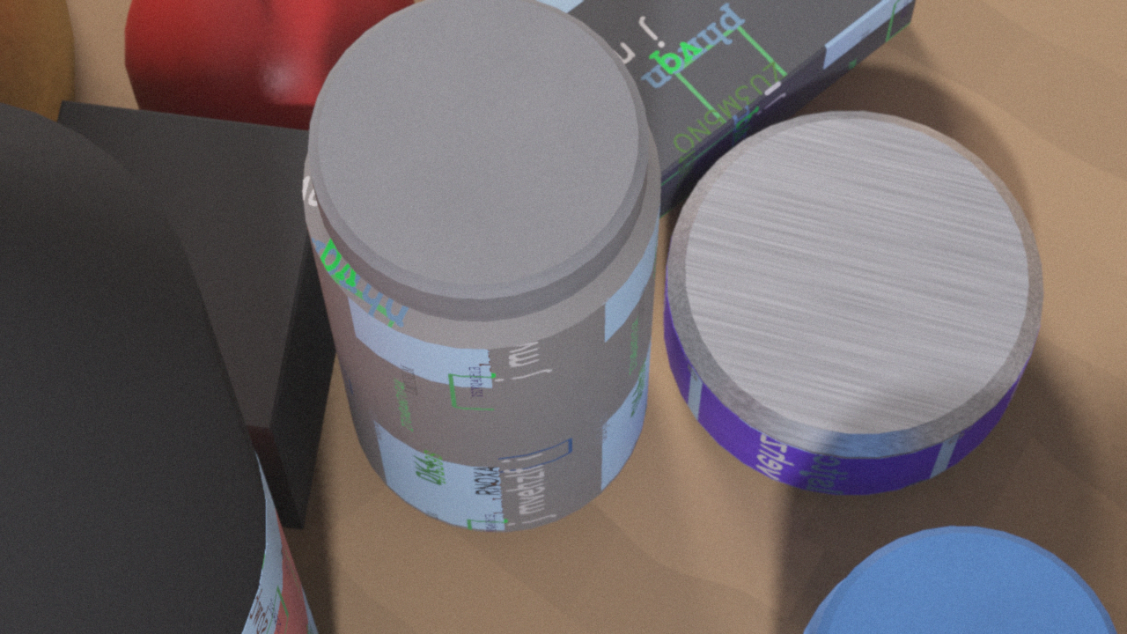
In the real world, how wide is the can?
8.4 centimeters
What depth would a depth sensor at the camera report for the can?
59.3 centimeters
Let me check the distance from the jar near column 487, row 256 to the can near column 850, row 302.
13.4 centimeters
In this picture, how far from the camera is the jar near column 487, row 256?
48.4 centimeters
